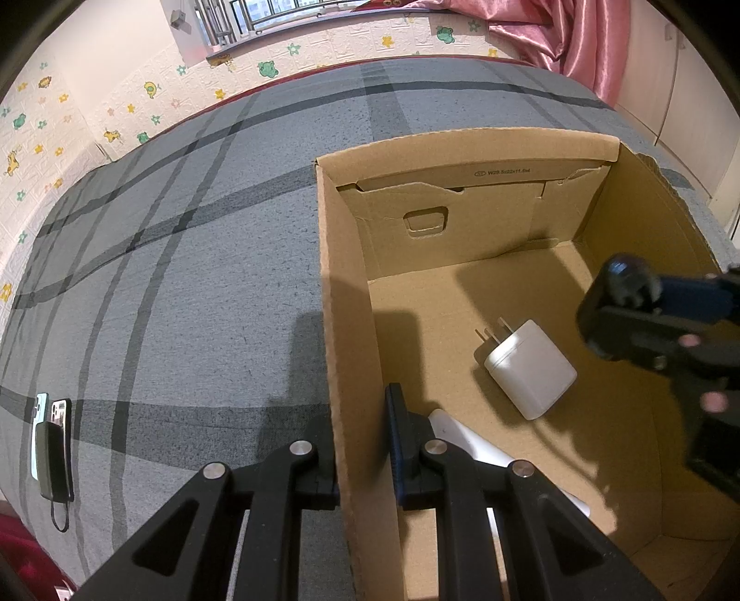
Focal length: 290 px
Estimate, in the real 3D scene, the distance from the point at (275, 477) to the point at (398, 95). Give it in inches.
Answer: 22.6
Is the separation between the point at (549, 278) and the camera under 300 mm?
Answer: Yep
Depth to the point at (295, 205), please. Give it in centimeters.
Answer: 28.8
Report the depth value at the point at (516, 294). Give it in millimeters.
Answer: 195
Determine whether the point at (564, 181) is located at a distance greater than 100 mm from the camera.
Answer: Yep
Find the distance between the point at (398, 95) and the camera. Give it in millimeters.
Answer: 403
